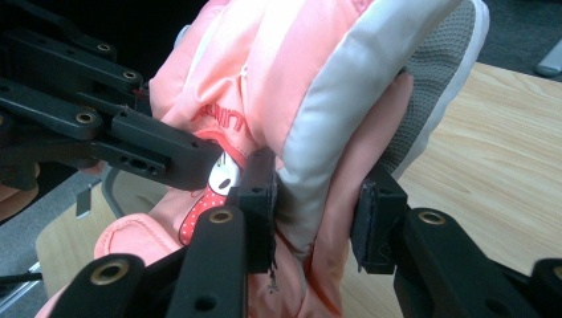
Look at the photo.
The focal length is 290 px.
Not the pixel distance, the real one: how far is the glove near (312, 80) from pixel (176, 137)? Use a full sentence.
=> The straight-line distance between the glove near (312, 80) and pixel (176, 137) is 46 mm.
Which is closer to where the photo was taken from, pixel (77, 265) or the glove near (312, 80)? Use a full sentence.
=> Of pixel (77, 265) and the glove near (312, 80), the one in front from the camera's view is the glove near (312, 80).
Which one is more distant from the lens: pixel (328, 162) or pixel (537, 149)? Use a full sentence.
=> Between pixel (328, 162) and pixel (537, 149), the object deeper in the scene is pixel (537, 149).
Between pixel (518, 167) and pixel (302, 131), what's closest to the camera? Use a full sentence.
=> Weighing pixel (518, 167) against pixel (302, 131) for camera distance, the nearer is pixel (302, 131).
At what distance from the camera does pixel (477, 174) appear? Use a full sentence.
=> In camera coordinates, pixel (477, 174) has a depth of 299 mm.
